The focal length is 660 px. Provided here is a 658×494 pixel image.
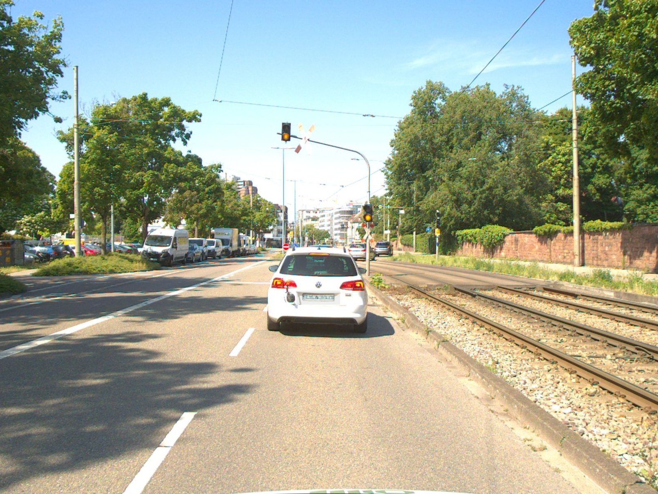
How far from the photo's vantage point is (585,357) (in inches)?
367

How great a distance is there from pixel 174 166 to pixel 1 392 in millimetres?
41870

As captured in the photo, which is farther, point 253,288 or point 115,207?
point 115,207

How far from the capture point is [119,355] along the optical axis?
874 cm

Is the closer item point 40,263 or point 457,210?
point 40,263

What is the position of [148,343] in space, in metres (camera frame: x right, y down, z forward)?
(-2.69, 1.36, 9.89)

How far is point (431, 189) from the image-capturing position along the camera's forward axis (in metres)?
72.2

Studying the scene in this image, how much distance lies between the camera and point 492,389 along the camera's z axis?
23.5 feet

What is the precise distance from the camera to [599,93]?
87.9 ft

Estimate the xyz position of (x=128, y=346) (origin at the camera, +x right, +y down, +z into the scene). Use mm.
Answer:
(-2943, 1381, 9731)

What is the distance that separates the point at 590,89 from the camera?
26.6 m

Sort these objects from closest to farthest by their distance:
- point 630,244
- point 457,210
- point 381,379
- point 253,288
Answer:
point 381,379 < point 253,288 < point 630,244 < point 457,210

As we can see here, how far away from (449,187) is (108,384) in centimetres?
6280

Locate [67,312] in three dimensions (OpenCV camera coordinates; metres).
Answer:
(-5.76, 1.36, 14.62)

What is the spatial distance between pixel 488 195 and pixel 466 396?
201 ft

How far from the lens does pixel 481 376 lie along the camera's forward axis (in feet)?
25.1

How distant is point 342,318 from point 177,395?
14.4 feet

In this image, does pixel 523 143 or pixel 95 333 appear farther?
pixel 523 143

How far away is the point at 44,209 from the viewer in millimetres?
75703

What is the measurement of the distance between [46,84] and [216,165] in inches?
1936

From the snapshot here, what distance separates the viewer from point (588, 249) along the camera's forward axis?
116ft

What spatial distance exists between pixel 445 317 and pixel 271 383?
7409 mm

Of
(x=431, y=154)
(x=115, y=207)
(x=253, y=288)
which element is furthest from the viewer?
(x=431, y=154)
